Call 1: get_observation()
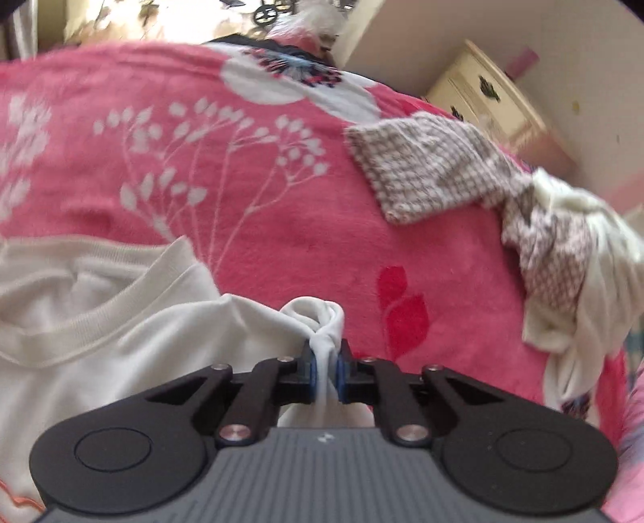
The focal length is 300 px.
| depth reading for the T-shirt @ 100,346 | 13 centimetres |
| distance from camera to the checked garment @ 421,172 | 29 centimetres |
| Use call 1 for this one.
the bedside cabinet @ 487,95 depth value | 81 centimetres |
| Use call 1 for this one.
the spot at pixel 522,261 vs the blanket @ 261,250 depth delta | 10 centimetres |
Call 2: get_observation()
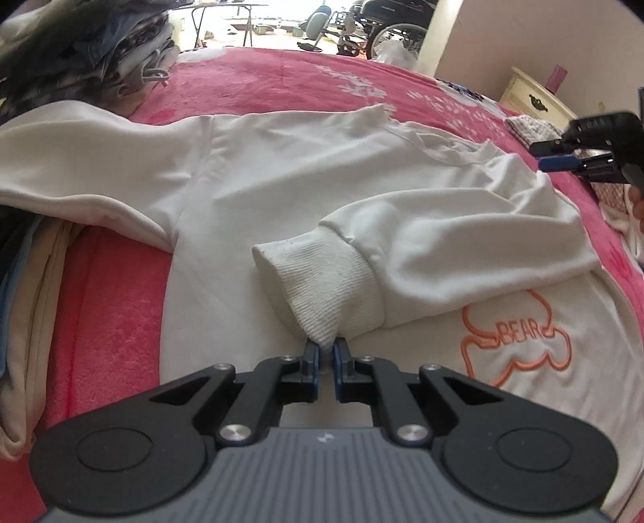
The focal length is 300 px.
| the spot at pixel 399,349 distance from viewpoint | 18 centimetres |
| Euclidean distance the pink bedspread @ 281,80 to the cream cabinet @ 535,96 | 133 centimetres |
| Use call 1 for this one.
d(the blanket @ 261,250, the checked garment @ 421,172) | 19 centimetres |
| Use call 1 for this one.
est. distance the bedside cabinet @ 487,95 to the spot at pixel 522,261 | 86 centimetres |
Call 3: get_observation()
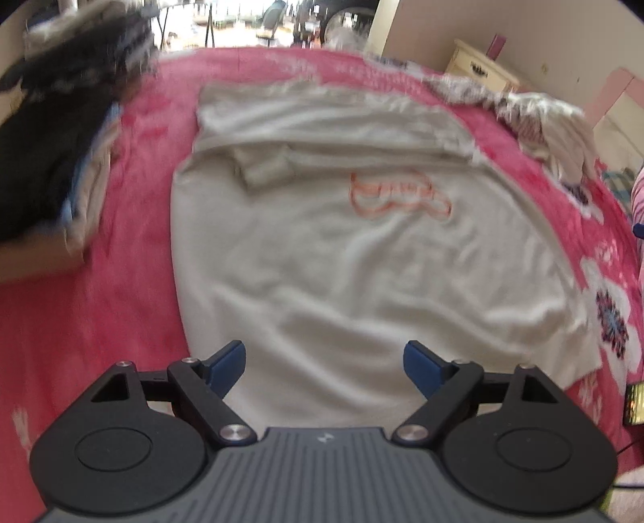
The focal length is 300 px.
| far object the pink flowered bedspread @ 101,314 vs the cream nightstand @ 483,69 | The cream nightstand |
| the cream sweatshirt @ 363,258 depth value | 27 centimetres |
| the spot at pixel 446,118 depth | 49 centimetres |
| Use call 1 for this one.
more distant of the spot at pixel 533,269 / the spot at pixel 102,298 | The spot at pixel 533,269 |
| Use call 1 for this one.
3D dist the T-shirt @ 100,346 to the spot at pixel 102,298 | 3 centimetres |
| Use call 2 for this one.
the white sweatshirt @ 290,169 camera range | 25 centimetres |
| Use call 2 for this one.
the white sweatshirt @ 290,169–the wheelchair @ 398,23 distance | 183 centimetres |
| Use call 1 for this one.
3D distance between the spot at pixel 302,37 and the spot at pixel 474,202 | 126 centimetres |
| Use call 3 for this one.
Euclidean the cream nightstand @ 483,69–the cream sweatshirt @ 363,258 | 155 centimetres |
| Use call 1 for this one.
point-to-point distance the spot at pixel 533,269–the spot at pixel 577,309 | 9 centimetres |
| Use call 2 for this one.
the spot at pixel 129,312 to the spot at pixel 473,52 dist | 175 centimetres |
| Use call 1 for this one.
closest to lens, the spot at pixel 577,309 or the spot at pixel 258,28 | The spot at pixel 577,309 |
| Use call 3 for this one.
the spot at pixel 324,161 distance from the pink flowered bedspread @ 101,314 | 29 centimetres |
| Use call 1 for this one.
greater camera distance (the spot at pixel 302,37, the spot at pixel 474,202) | The spot at pixel 302,37 |
